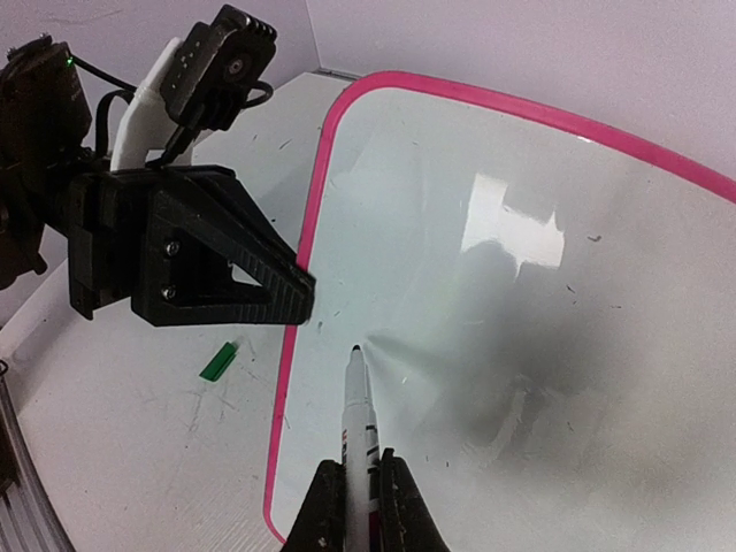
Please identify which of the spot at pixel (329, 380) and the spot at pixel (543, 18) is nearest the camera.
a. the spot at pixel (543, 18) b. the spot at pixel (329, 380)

b

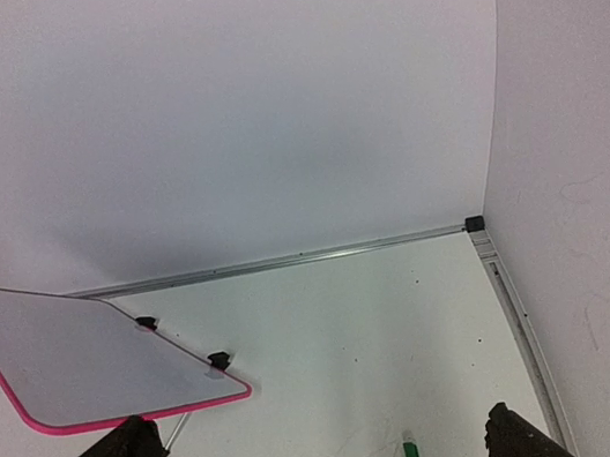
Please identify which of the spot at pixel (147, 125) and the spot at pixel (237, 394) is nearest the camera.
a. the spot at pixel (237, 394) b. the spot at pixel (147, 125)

a

